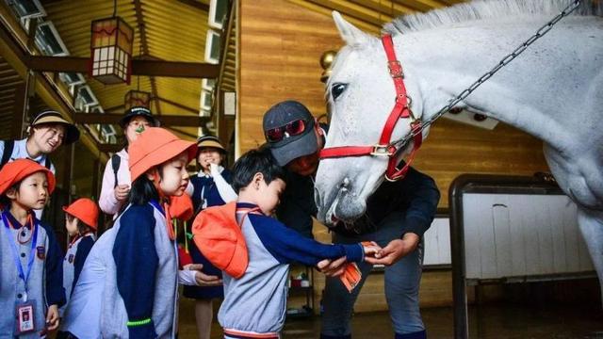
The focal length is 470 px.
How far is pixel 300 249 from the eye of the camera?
4.87 feet

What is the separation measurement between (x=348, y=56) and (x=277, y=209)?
77cm

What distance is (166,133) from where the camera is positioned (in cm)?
175

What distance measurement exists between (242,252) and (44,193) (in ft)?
3.73

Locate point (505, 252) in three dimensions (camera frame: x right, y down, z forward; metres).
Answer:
(1.28, 0.52, 2.91)

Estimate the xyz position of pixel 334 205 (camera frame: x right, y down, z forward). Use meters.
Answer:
(0.11, 0.12, 1.56)

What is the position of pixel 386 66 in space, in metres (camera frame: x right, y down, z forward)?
(0.29, -0.35, 1.58)

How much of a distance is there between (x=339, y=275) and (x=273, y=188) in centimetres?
38

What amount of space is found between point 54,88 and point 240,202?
987cm

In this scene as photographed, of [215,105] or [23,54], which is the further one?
[215,105]

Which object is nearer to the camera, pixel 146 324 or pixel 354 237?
pixel 146 324

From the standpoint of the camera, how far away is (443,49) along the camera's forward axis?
5.27 feet

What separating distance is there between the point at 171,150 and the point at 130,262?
1.37 feet

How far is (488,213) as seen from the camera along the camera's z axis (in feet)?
9.35

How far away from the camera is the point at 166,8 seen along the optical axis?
8.74 meters

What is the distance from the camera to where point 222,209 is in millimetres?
1551

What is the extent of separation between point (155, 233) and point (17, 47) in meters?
7.66

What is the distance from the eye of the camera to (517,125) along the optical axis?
1.59 m

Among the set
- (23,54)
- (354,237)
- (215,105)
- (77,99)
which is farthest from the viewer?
(77,99)

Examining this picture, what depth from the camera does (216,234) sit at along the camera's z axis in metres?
1.51

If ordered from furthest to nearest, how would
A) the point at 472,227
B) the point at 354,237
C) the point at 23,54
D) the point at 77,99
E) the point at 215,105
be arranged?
the point at 77,99 → the point at 215,105 → the point at 23,54 → the point at 472,227 → the point at 354,237

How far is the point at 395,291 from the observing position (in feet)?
6.05
